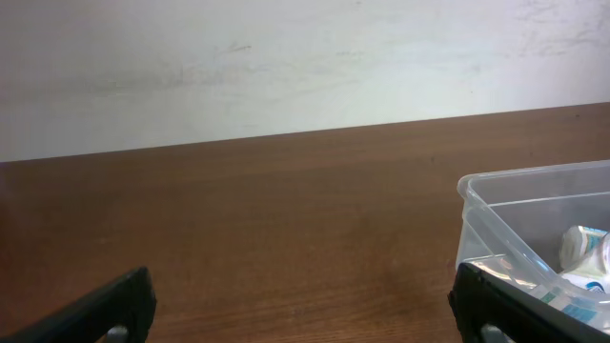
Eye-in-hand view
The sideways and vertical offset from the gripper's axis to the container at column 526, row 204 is 203 millimeters to the right and 79 millimeters down.
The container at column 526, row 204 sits 277 millimeters from the gripper's fingertips.
